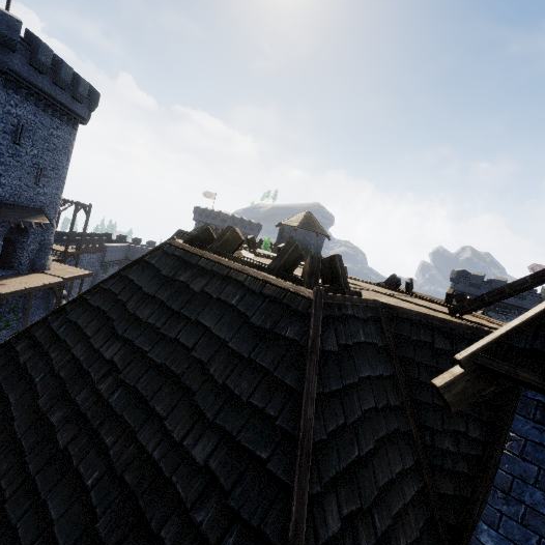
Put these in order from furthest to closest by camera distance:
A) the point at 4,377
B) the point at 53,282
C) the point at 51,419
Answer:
the point at 53,282 > the point at 4,377 > the point at 51,419

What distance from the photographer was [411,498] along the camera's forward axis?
3.45m

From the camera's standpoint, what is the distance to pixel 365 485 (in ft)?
9.69

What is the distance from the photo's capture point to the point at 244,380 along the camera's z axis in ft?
10.1

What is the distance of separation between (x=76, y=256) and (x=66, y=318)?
134 feet

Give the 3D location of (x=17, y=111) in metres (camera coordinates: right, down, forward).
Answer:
(-17.80, -11.23, 22.22)

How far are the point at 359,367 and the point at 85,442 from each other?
9.45ft

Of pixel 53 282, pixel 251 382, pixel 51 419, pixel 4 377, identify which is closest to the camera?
pixel 251 382

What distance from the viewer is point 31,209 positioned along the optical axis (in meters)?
26.3

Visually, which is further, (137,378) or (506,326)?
(137,378)

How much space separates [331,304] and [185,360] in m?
1.64

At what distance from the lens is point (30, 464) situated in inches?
137

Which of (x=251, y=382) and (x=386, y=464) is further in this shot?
(x=386, y=464)

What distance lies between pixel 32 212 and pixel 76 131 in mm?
8681

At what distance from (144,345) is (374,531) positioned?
2876mm

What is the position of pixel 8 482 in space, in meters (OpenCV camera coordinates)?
(-2.73, 2.17, 3.45)

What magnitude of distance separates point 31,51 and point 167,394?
93.1 feet

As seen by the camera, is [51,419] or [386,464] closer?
[386,464]

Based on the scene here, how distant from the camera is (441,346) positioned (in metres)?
4.43

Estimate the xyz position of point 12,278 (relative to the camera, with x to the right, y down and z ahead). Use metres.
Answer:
(-20.36, 0.44, 25.53)

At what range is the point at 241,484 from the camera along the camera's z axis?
8.30 feet

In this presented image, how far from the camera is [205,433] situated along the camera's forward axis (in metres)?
2.91

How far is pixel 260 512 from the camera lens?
2360mm
